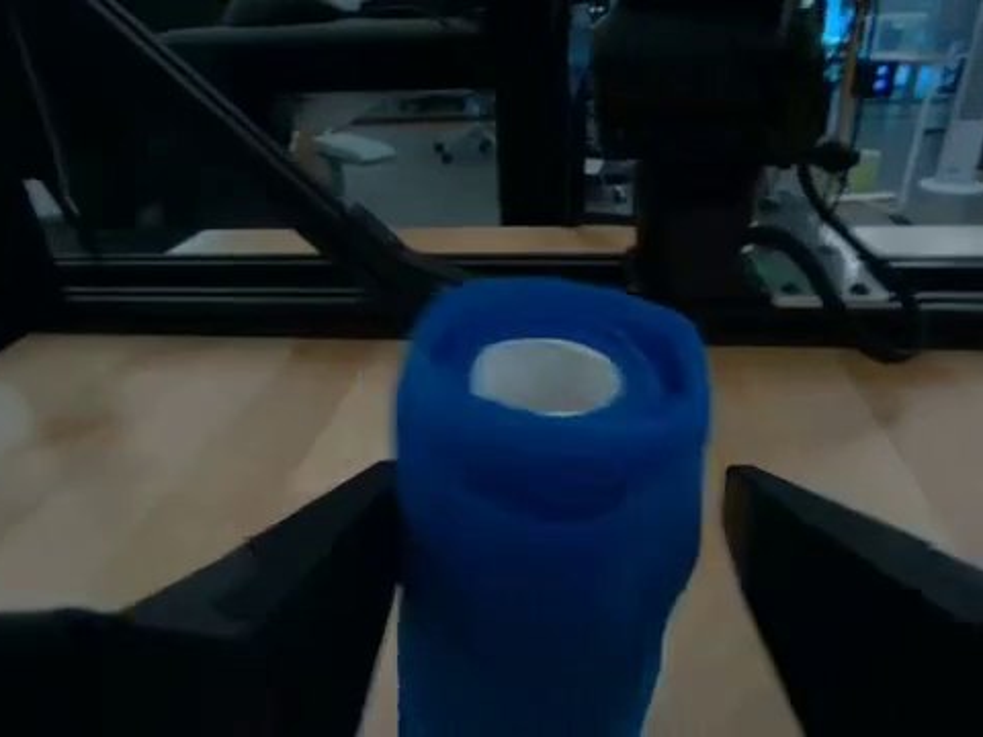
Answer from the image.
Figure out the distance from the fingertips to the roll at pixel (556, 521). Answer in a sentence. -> The roll at pixel (556, 521) is located 2.8 cm from the end effector's fingertips.
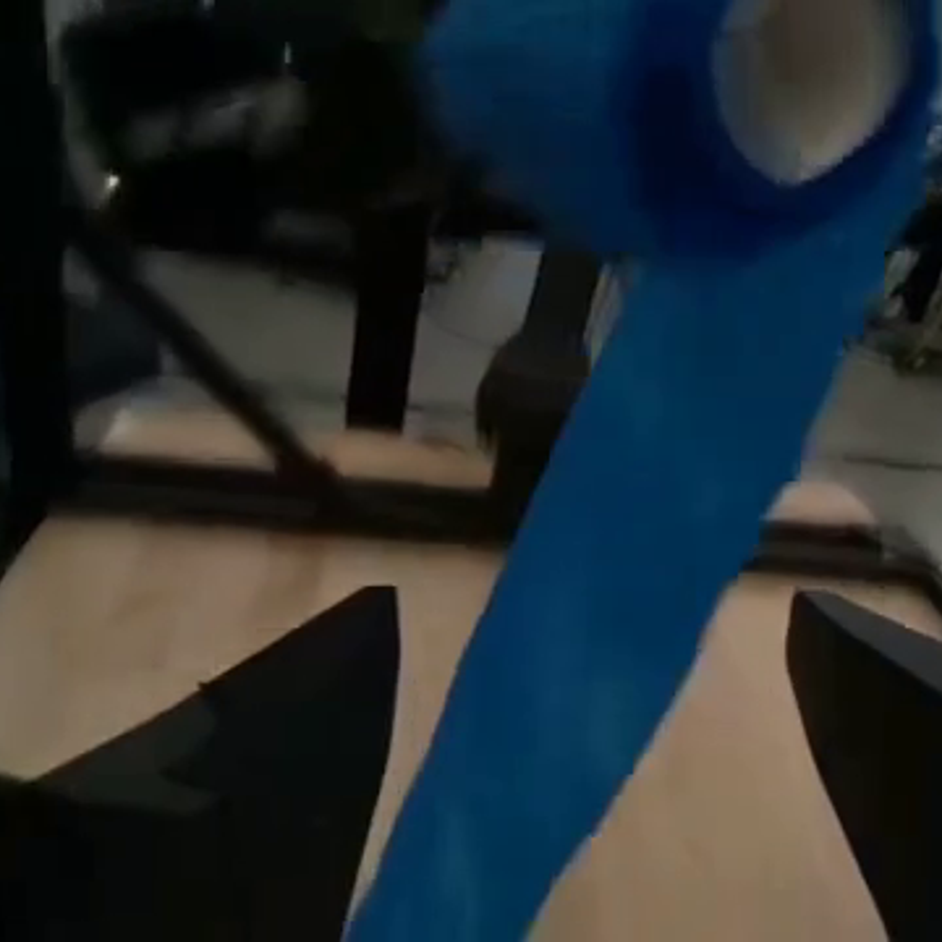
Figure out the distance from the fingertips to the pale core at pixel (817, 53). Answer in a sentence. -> The pale core at pixel (817, 53) is located 7.0 cm from the end effector's fingertips.
